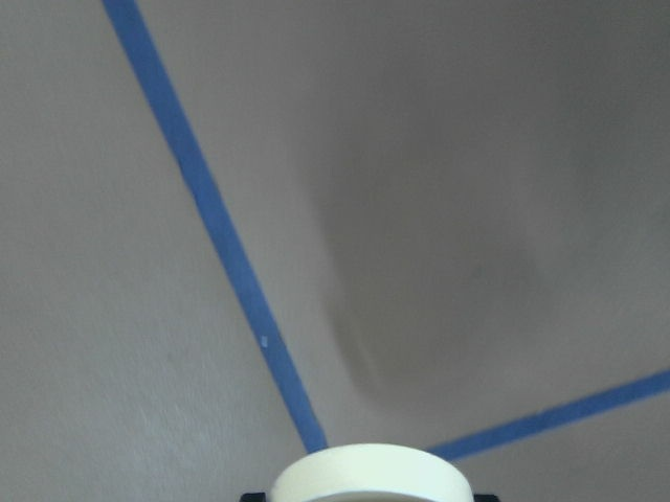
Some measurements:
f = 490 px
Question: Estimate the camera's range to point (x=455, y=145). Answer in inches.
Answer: 7.8 in

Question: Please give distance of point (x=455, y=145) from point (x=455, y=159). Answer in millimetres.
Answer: 5 mm

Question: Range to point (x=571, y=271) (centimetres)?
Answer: 21.0 cm

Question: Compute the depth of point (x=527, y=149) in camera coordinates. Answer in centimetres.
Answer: 20.0 cm

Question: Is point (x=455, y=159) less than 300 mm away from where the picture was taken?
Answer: yep

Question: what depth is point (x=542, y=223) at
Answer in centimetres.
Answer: 20.6 cm

